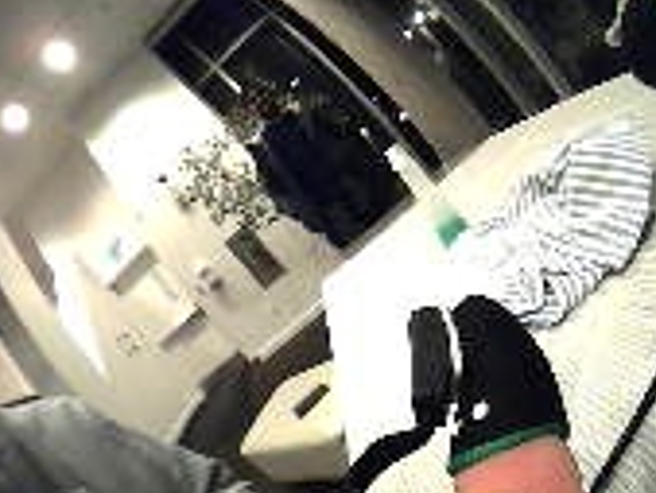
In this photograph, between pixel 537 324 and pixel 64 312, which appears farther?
pixel 64 312

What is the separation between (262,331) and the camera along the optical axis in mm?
3234

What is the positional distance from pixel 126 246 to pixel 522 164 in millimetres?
4071

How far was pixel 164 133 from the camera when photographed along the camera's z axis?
10.471ft

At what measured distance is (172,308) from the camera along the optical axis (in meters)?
3.416

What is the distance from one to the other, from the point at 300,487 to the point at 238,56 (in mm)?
4422

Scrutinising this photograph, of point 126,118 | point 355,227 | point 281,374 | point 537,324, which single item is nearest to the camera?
point 537,324

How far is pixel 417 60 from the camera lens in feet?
7.939

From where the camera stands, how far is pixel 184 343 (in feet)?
11.312

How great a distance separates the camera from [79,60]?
8.640 ft

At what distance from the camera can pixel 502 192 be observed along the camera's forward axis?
53.3 centimetres

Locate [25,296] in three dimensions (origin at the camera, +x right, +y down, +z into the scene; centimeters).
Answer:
(-301.1, 44.0, 205.6)

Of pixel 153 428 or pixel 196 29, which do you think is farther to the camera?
pixel 196 29

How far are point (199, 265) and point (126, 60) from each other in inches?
122.31

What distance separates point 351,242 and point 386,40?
2049 millimetres

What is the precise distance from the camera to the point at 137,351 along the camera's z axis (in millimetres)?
3109

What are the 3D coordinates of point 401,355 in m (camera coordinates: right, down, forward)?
(0.093, 0.132, 0.353)

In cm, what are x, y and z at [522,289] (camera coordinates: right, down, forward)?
(18.8, 3.7, 26.2)

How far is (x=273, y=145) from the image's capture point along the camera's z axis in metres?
1.542

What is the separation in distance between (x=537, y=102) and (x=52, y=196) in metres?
5.782

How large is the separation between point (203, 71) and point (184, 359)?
3.819 m

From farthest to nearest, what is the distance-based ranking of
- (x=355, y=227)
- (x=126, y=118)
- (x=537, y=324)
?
(x=126, y=118)
(x=355, y=227)
(x=537, y=324)

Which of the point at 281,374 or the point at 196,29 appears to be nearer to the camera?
the point at 281,374
